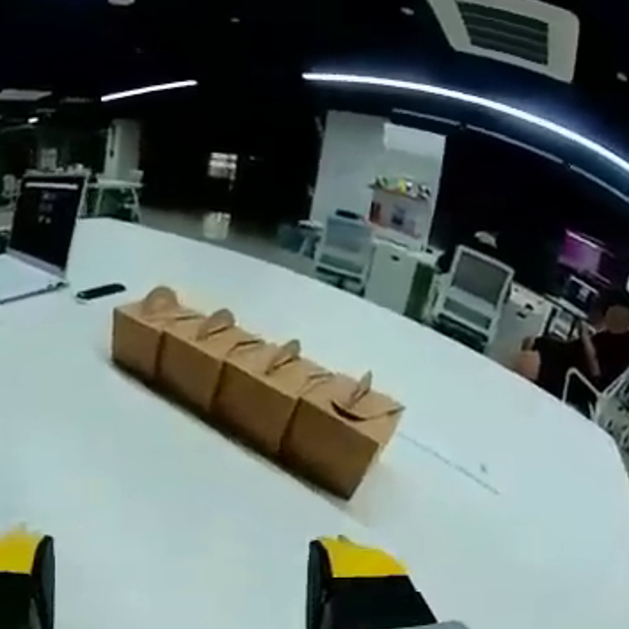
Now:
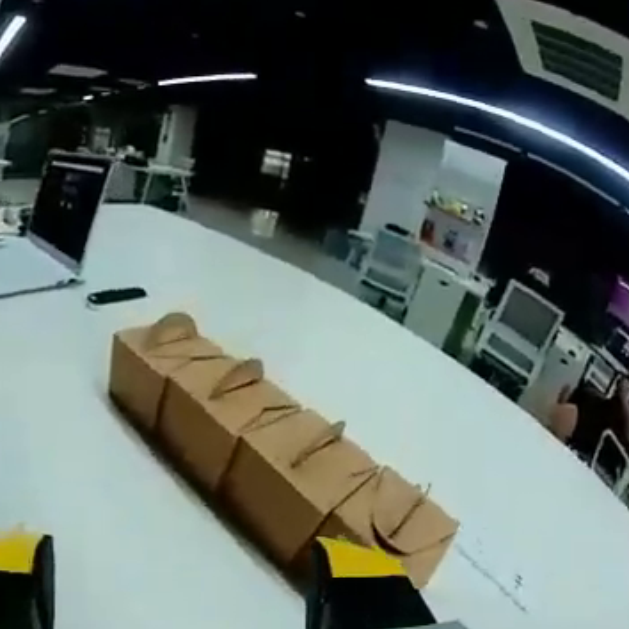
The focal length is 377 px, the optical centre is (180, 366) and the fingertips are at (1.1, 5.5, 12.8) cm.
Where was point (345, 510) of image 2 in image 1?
[311, 396]
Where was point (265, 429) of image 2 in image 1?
[242, 354]
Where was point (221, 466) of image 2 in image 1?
[211, 388]
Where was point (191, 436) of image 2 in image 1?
[184, 372]
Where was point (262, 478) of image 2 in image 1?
[245, 387]
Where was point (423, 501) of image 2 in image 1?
[369, 390]
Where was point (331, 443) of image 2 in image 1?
[291, 360]
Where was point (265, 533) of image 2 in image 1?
[255, 431]
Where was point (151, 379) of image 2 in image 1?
[149, 336]
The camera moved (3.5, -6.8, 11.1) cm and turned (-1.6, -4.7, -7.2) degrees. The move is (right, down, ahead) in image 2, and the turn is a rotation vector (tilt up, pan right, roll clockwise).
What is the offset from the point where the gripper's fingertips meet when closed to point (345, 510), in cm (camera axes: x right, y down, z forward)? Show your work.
In image 1: (311, 396)
Lens distortion: too large to triangulate
Depth by eye: about 24.5 cm
Right of the camera: about 12.2 cm
Down from the camera: about 10.7 cm
Offset = (right, down, depth) - fingertips = (12.2, 10.7, 24.5) - (1.1, 5.5, 12.8) = (11.1, 5.2, 11.7) cm
If I closed now, would that point be between the fingertips? no
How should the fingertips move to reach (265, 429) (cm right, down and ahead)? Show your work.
In image 1: (242, 354)
Lens distortion: small
Without the rotation = (242, 354) rotated by (1.6, 4.7, 7.2) degrees = (276, 353)
Parallax in y = 353 - 429 = -76 px
Pixels from centre = 353 - 366 = -13 px
Depth = (focal length * move down - pixels from centre * move ahead) / parallax = (377 * (-6.8) - (-13) * 11.1) / (-76) = (-2563.6 - (-144.3)) / (-76) = -2419.3 / (-76) = 31.8 cm
Right of the camera: about 7.4 cm
Down from the camera: about 5.5 cm
Offset = (right, down, depth) - fingertips = (7.4, 5.5, 31.8) - (1.1, 5.5, 12.8) = (6.3, 0.0, 19.0) cm
If I closed now, would that point be between the fingertips? no
